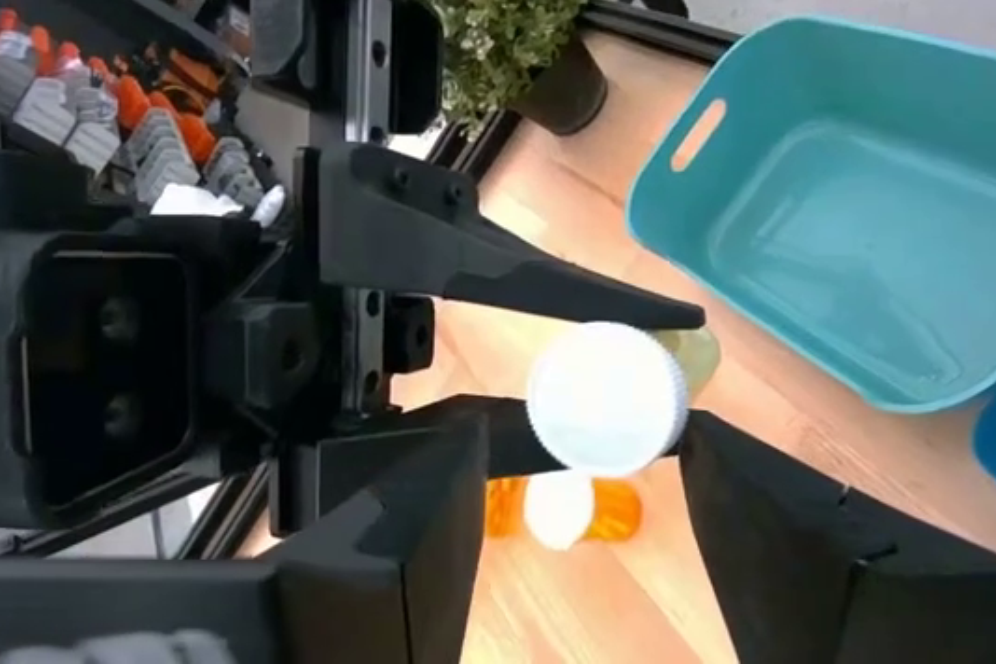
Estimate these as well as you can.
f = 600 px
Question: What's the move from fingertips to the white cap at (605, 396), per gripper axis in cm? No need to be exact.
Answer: Right: 0cm, then up: 1cm, then back: 1cm.

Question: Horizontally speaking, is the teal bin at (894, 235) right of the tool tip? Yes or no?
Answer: Yes.

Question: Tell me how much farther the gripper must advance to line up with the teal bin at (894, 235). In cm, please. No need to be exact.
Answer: About 22cm.

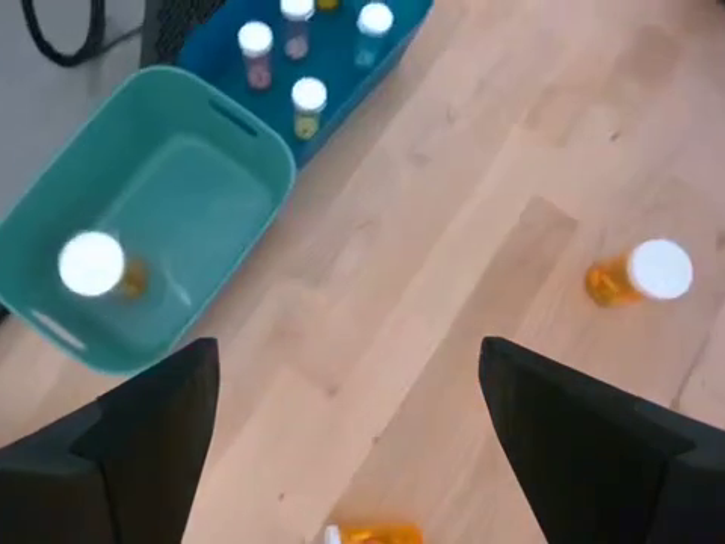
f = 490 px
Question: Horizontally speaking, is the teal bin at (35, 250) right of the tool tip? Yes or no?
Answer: No.

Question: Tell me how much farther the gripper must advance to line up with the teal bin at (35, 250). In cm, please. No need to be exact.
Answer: About 25cm.

